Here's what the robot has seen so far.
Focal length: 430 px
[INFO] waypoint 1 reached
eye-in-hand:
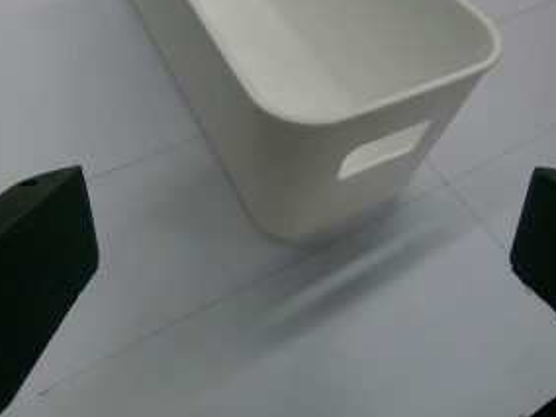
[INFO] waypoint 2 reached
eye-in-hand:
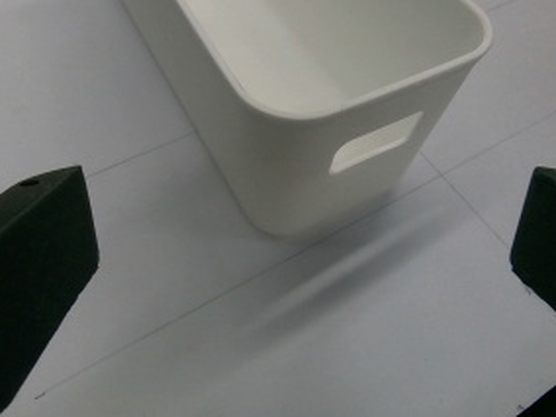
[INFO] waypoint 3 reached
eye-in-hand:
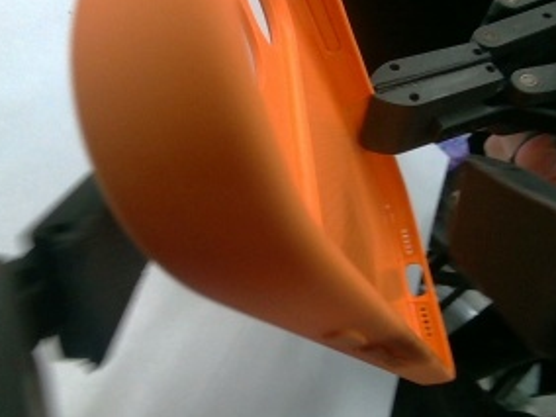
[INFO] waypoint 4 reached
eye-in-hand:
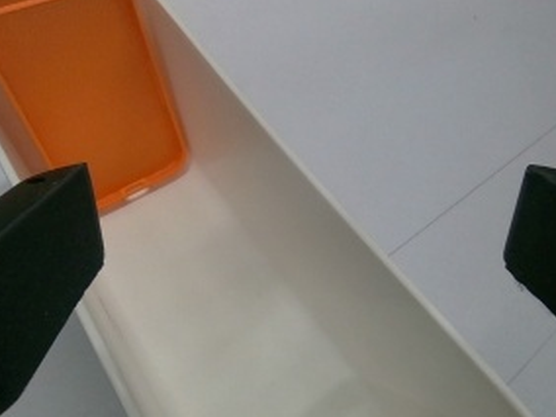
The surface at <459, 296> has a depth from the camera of 24.7 cm.
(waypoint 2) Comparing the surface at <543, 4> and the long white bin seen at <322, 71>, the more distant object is the surface at <543, 4>.
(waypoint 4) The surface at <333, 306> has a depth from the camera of 20.2 cm.
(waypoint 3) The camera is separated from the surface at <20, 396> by 5.0 cm.
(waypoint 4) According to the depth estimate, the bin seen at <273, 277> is 23.7 cm from the camera.
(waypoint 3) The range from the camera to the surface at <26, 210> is 20.1 cm.
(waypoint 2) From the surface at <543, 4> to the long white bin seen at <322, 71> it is 18.7 cm.
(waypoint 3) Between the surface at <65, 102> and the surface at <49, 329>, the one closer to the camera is the surface at <49, 329>.
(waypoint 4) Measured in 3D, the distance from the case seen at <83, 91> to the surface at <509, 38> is 36.7 cm.
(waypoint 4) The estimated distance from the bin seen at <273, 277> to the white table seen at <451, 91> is 22.0 cm.
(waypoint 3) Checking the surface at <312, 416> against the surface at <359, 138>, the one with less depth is the surface at <359, 138>.
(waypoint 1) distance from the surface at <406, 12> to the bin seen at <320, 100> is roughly 8.0 cm
